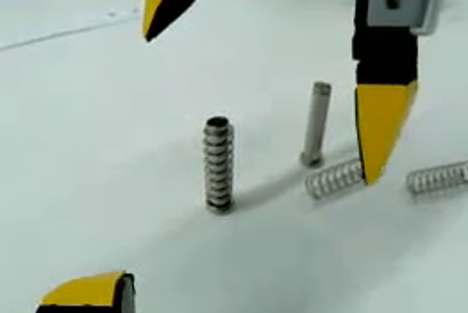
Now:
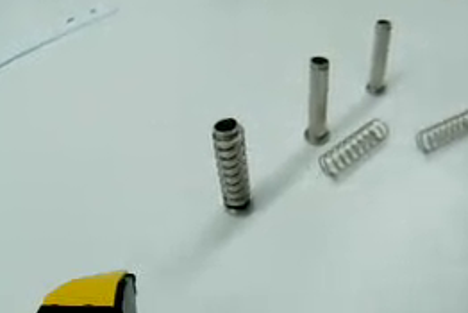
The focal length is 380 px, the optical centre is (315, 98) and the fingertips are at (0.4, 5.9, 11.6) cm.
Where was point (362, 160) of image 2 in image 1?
[349, 190]
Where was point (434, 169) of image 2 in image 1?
[420, 210]
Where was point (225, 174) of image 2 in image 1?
[211, 170]
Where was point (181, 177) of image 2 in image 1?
[173, 171]
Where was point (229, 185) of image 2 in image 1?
[213, 181]
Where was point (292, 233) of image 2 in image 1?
[264, 241]
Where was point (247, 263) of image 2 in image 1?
[214, 259]
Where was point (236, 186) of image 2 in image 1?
[220, 184]
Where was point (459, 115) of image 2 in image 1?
[456, 164]
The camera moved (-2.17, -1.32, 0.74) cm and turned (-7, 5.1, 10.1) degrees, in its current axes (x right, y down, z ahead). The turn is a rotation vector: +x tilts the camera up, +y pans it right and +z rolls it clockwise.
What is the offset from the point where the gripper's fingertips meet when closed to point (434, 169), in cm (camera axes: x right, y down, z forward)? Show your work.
Match in image 1: (420, 210)
Lens distortion: small
Corrected for the turn = (420, 210) rotated by (7, -5.1, -10.1) degrees = (395, 143)
Disparity in x = 395 - 434 = -39 px
Pixels from centre = 395 - 315 = 80 px
Depth = (focal length * move right - pixels from centre * move ahead) / disparity = (380 * (-2.17) - 80 * 0.74) / (-39) = (-824.6 - 59.2) / (-39) = -883.8 / (-39) = 22.7 cm
Right of the camera ≈ 7.5 cm
Down from the camera ≈ 4.4 cm
Offset = (right, down, depth) - fingertips = (7.5, 4.4, 22.7) - (0.4, 5.9, 11.6) = (7.1, -1.5, 11.1) cm
Is that point where the fingertips would close? no
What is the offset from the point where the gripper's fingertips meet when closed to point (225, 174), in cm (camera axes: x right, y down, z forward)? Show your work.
Match in image 1: (211, 170)
Lens distortion: small
Corrected for the turn = (211, 170) rotated by (7, -5.1, -10.1) degrees = (187, 144)
Disparity in x = 187 - 225 = -38 px
Pixels from centre = 187 - 315 = -128 px
Depth = (focal length * move right - pixels from centre * move ahead) / disparity = (380 * (-2.17) - (-128) * 0.74) / (-38) = (-824.6 - (-94.72)) / (-38) = -729.88 / (-38) = 19.2 cm
Right of the camera ≈ -4.7 cm
Down from the camera ≈ 4.0 cm
Offset = (right, down, depth) - fingertips = (-4.7, 4.0, 19.2) - (0.4, 5.9, 11.6) = (-5.1, -1.9, 7.6) cm
Is that point where the fingertips would close? no
